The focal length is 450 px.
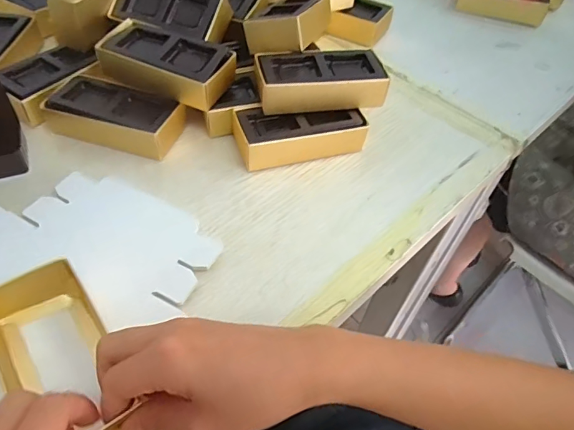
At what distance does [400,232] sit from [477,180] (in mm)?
101

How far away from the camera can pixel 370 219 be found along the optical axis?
14.98 inches

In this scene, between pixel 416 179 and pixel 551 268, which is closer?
pixel 416 179

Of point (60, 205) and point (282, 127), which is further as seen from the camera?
point (282, 127)

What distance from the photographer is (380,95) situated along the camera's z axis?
41.1 centimetres

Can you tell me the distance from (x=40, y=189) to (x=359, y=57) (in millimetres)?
308

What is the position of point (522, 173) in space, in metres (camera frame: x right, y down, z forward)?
(0.373, -0.065, 0.716)

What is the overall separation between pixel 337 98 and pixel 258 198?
0.119 metres

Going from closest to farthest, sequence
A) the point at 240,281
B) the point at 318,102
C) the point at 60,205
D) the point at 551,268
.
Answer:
the point at 240,281, the point at 60,205, the point at 318,102, the point at 551,268

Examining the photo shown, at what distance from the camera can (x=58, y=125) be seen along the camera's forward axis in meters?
0.423

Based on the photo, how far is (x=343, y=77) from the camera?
411 mm

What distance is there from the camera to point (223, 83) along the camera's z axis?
1.346 feet

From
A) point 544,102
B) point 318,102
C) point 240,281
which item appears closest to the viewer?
point 240,281

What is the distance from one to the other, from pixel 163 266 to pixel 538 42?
1.860 ft

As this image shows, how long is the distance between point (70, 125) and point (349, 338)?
0.331m

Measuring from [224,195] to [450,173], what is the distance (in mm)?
210

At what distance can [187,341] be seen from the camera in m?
0.225

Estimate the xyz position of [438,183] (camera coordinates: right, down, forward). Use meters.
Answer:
(0.138, -0.028, 0.409)

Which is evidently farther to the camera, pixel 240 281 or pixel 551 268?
pixel 551 268

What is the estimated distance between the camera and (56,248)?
1.112 ft

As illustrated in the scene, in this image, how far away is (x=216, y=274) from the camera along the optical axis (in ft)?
1.089

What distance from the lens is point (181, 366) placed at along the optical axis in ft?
0.719

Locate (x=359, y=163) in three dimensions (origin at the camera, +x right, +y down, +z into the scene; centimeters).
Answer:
(6.8, -4.8, 42.1)
